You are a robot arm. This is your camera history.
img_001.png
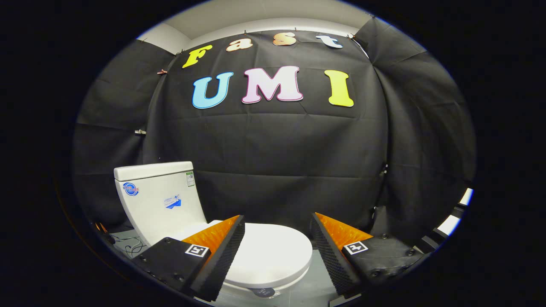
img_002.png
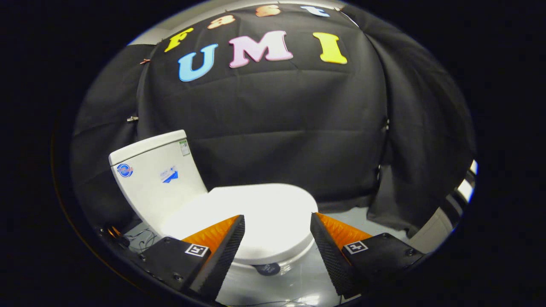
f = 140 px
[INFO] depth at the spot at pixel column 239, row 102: 26.3 inches.
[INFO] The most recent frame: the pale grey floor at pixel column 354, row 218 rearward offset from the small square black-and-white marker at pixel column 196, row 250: 25.5 inches.
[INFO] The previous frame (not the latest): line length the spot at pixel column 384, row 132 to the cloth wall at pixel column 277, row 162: 29.4 inches.
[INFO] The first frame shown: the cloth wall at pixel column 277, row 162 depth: 30.0 inches.
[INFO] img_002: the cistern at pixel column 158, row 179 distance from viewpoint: 13.2 inches.
